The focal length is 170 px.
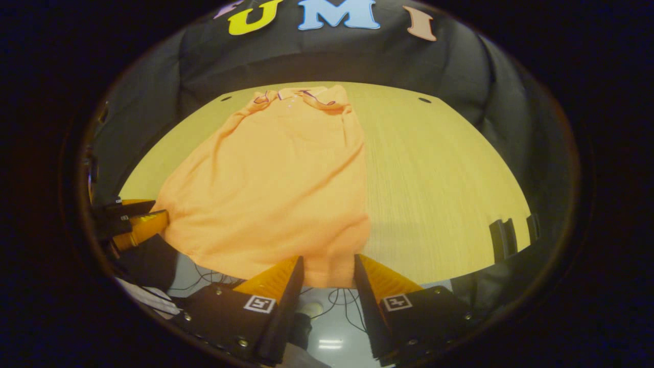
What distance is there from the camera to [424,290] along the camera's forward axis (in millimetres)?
62

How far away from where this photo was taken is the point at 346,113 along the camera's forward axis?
31.3 cm

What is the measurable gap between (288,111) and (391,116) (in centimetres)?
24.3

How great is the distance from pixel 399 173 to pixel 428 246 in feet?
0.395

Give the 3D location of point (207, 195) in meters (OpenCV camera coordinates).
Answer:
(-0.167, 0.011, 0.182)

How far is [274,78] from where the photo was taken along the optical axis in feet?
1.849

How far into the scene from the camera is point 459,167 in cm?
22.3

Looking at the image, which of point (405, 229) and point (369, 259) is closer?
point (369, 259)

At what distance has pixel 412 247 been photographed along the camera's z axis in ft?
0.485

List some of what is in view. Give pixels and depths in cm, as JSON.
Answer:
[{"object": "counter", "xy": [439, 179], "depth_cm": 20.7}, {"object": "shirt", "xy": [276, 174], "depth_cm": 21.1}]

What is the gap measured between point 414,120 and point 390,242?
33.3 cm

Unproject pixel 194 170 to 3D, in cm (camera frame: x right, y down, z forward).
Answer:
(-22.9, -3.4, 21.0)

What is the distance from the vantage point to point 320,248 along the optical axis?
0.151m

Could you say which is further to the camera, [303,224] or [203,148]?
[203,148]

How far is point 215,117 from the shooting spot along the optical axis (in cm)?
37.3

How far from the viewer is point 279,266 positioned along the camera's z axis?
11.8 centimetres

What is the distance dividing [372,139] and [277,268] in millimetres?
257
